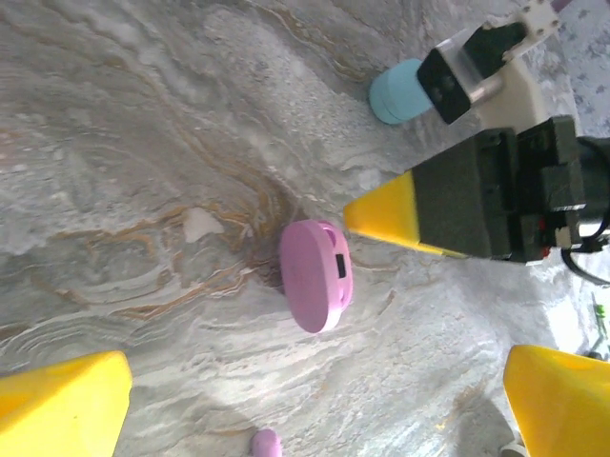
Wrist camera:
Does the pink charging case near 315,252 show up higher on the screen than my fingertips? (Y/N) Y
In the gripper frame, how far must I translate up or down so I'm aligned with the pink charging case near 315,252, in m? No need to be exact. 0.02 meters down
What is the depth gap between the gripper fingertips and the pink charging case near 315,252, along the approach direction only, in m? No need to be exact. 0.10 meters
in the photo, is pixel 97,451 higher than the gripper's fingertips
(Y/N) N
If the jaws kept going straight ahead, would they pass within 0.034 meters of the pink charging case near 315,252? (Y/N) Y
